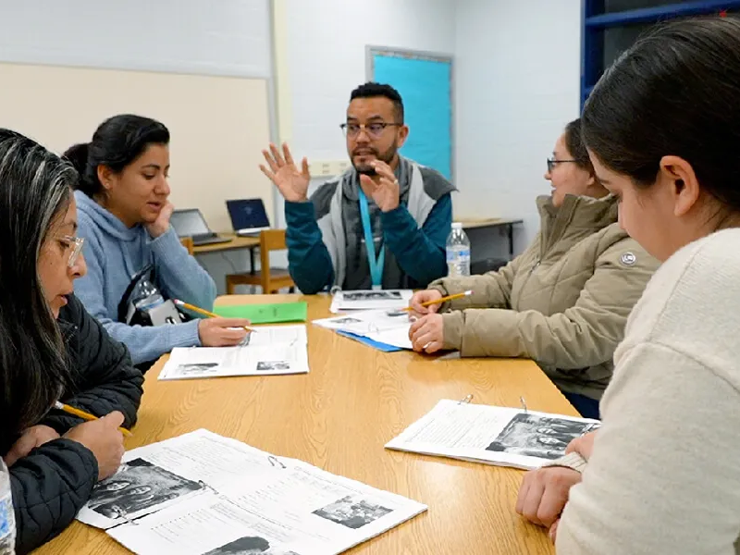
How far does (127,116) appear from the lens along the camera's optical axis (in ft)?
7.36

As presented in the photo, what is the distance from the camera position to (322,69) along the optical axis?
5381 mm

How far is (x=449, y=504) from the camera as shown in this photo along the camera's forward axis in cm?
103

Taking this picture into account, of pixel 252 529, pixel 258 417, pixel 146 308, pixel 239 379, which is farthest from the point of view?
pixel 146 308

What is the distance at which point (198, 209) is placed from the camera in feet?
15.7

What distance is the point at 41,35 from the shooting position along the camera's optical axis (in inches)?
159

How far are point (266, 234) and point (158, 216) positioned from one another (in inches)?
78.7

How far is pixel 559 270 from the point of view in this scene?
6.21 feet

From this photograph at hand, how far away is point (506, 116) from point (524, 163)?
1.41 feet

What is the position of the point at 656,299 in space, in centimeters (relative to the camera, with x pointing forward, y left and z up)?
(69, -27, -2)

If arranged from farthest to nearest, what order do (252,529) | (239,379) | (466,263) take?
(466,263)
(239,379)
(252,529)

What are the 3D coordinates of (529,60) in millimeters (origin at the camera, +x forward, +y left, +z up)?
(5837, -1286, 1749)

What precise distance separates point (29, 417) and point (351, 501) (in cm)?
51

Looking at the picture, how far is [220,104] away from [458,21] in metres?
2.48

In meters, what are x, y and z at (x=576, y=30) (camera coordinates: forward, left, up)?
(5.51, -1.57, 1.88)

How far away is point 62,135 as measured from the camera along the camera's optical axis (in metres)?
4.16

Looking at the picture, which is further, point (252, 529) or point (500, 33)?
point (500, 33)

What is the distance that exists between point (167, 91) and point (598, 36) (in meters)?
2.75

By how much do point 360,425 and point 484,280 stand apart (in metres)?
1.06

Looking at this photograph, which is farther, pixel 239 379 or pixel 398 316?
pixel 398 316

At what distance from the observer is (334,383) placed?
1.62 m

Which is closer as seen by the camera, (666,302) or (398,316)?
(666,302)

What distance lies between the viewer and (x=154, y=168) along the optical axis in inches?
87.7
